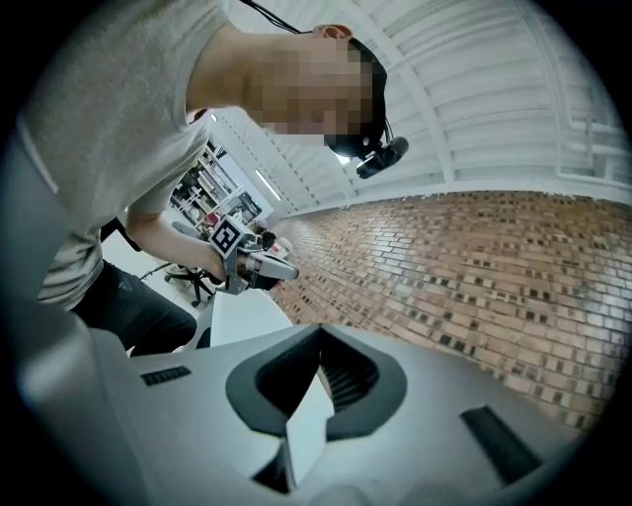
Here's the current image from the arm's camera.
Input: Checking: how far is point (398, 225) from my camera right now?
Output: Approx. 4.2 ft.
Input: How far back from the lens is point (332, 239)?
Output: Approx. 6.3 ft.
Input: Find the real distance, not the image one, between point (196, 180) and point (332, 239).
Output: Approx. 14.7 ft.
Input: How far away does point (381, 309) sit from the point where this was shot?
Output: Approx. 2.7 ft.
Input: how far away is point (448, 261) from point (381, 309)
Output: Approx. 1.7 ft.
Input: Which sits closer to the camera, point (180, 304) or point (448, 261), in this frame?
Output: Point (448, 261).
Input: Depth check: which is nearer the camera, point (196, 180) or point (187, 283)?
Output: Point (187, 283).
